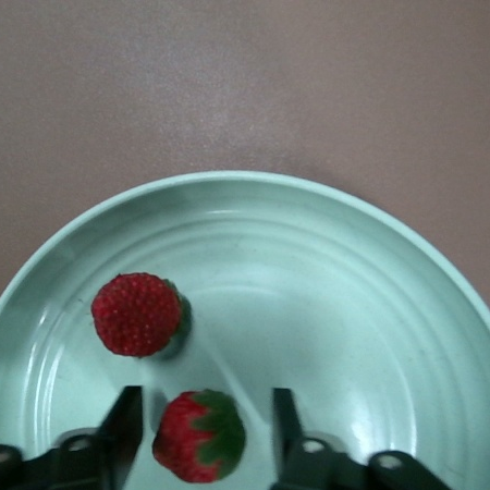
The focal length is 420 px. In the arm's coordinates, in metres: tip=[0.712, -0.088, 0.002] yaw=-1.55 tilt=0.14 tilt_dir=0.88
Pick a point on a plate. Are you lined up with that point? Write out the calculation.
Plate: at (393, 327)
Where the gripper would land: (206, 425)
Error right in the image ≈ 0.070 m
Error up in the image ≈ 0.040 m
Image right, in the arm's axes = (cos(yaw), sin(yaw)) = (cos(-1.55), sin(-1.55)) = (0.021, -1.000)
Image up, in the arm's axes = (-sin(yaw), cos(yaw)) = (1.000, 0.021)
Move = error right · image right + error up · image up = 0.070 · (0.021, -1.000) + 0.040 · (1.000, 0.021) = (0.041, -0.069) m
New position = tip + move = (0.712, -0.088) + (0.041, -0.069) = (0.753, -0.157) m
Length of the move = √(0.041² + (-0.069)²) = 0.080 m
Lined up (within 0.02 m)? 0.080 ≥ 0.02, so no
